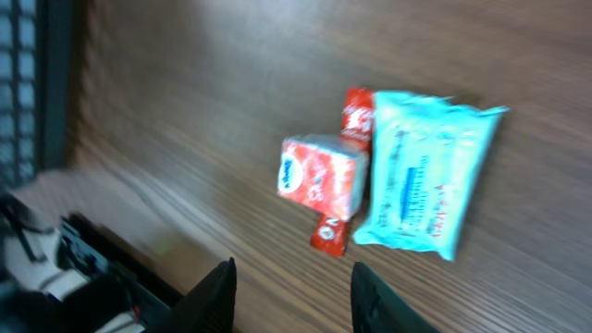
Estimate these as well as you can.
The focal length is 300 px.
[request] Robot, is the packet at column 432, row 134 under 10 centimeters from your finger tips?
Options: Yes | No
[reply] No
